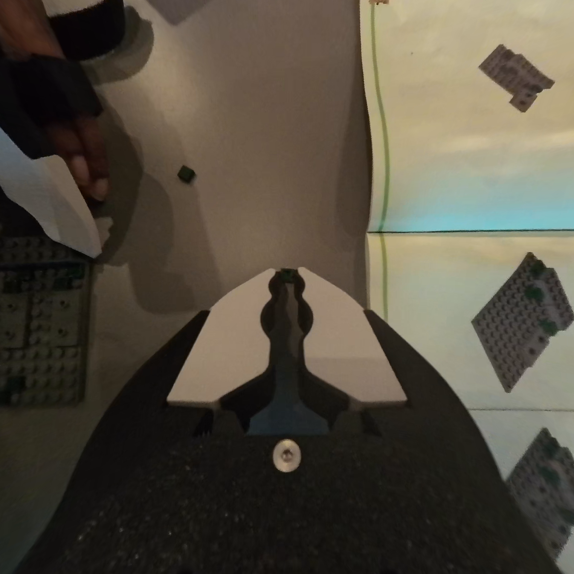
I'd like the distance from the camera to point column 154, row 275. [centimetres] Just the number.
15.1

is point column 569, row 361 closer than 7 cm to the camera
No

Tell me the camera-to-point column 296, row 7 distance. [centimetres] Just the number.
17.1

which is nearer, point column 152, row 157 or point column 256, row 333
point column 256, row 333

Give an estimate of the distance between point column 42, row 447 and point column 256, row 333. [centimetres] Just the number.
16.2

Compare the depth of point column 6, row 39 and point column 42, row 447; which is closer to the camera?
point column 6, row 39

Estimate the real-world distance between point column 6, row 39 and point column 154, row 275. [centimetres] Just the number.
11.5

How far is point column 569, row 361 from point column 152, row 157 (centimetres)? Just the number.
27.7

